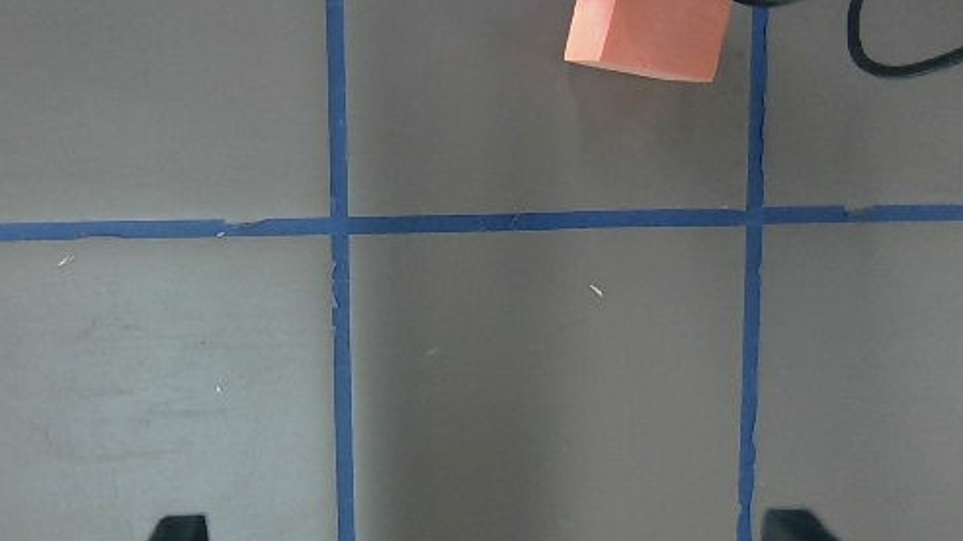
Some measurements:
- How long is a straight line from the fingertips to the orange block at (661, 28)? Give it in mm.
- 357 mm
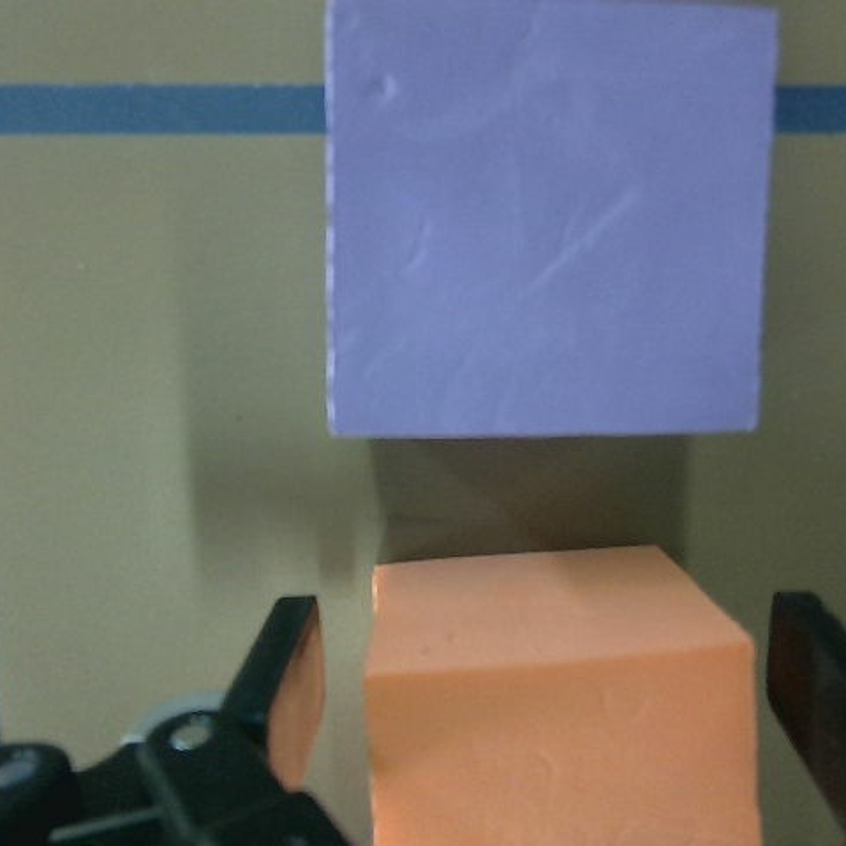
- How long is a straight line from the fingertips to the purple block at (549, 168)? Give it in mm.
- 87 mm
